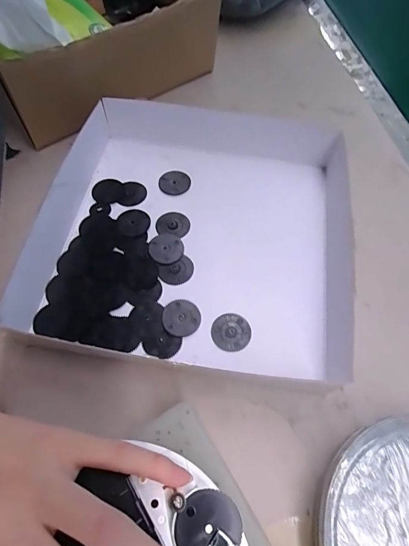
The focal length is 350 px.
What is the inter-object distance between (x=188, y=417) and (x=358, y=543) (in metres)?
0.107

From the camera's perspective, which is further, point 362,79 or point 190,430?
point 362,79

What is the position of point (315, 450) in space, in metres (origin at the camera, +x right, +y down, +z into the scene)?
(0.067, 0.107, 0.209)

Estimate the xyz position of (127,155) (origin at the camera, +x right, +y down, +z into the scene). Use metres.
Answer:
(-0.070, -0.106, 0.319)

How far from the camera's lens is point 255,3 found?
1.349 ft

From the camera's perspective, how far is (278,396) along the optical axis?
224 millimetres

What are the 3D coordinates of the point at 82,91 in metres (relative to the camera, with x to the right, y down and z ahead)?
(-0.107, -0.160, 0.312)

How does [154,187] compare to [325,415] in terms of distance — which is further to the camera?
[154,187]

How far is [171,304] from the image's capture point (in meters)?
0.249

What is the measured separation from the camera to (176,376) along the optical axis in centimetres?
22.8

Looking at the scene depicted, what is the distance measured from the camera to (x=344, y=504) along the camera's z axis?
185 millimetres

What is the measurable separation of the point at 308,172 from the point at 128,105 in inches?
6.57

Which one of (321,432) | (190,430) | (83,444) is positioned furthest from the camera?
(321,432)

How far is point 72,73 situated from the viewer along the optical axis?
28.6cm

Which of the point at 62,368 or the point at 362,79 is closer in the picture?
the point at 62,368

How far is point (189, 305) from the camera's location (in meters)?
0.248

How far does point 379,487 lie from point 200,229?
0.669ft

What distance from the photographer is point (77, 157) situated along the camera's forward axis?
273mm

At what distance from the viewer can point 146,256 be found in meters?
0.270

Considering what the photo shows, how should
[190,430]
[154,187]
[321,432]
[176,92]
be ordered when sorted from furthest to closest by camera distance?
[176,92]
[154,187]
[321,432]
[190,430]

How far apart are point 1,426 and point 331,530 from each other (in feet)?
0.558

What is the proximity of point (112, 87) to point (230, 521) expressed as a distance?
0.352 metres

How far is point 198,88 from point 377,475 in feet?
1.250
